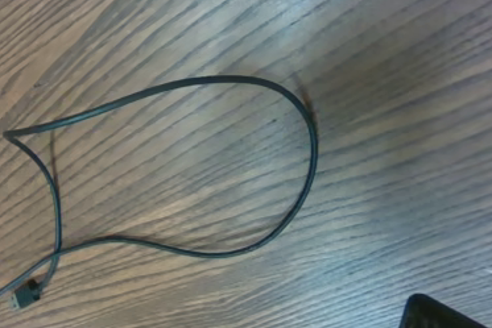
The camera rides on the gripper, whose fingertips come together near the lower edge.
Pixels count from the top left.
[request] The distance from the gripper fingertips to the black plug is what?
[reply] Approx. 275 millimetres.
